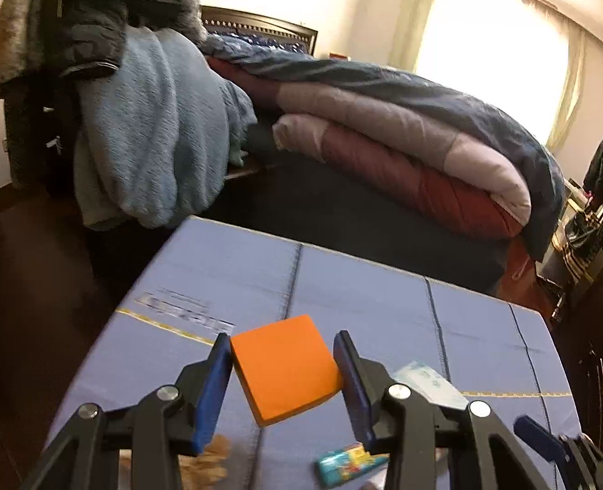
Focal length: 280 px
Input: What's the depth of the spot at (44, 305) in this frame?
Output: The depth is 681 mm.
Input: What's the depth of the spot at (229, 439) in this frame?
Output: Maybe 147 mm.
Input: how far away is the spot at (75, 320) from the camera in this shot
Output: Its depth is about 694 mm.
